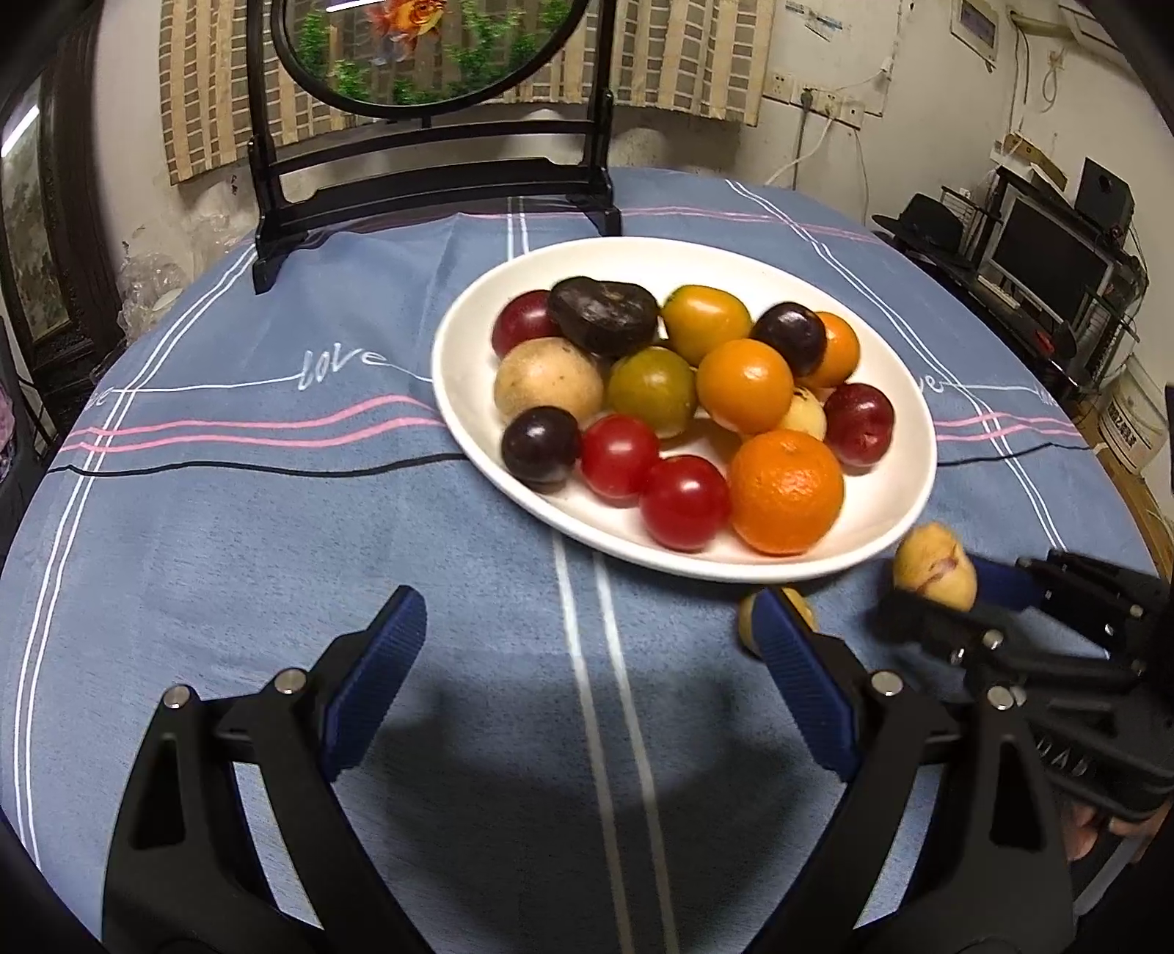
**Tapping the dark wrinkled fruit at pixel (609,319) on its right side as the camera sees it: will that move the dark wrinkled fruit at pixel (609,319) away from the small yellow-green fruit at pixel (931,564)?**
Yes

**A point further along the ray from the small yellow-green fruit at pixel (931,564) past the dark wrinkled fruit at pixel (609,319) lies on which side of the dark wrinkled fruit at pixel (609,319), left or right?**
Left

